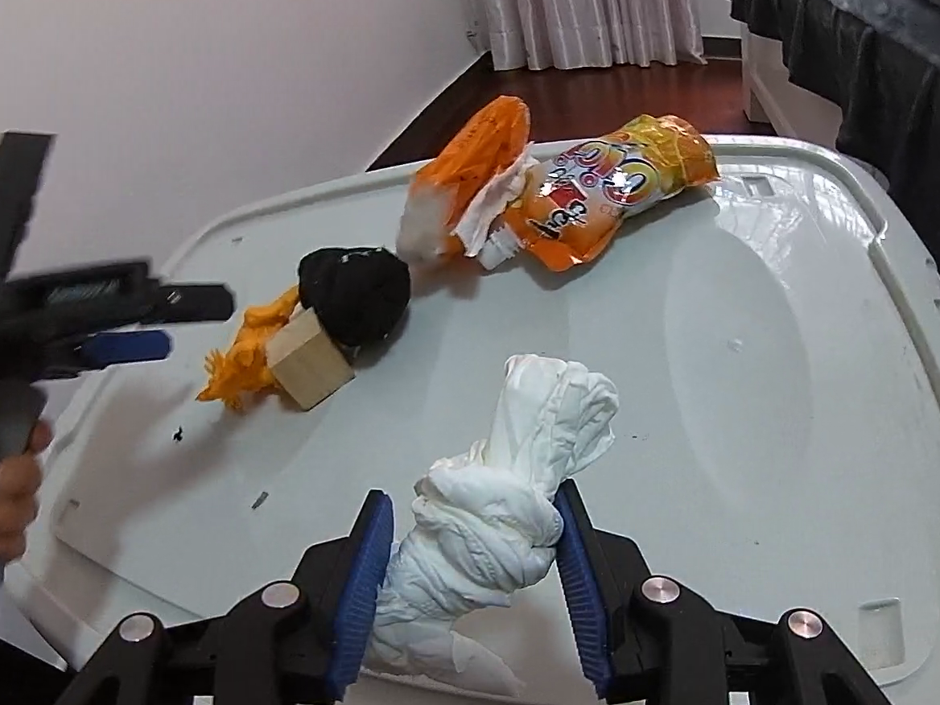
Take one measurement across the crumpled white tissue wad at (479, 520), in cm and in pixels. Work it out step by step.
Real size: about 3.3 cm
Endpoints: (414, 496), (555, 548)
Size in pixels = sqrt((555 - 414)^2 + (548 - 496)^2) = 150 px
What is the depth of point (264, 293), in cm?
35.0
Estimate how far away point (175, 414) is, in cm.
28.9
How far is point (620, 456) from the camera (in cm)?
19.3
